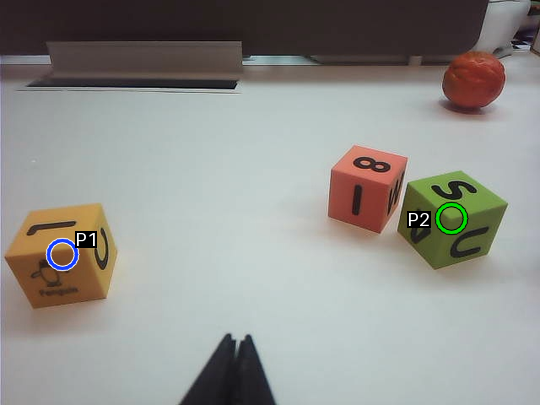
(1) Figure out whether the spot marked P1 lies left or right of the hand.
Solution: Left
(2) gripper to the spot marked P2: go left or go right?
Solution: Right
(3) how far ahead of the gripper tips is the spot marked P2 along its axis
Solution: 16.2 cm
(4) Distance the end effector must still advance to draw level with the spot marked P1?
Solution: 13.0 cm
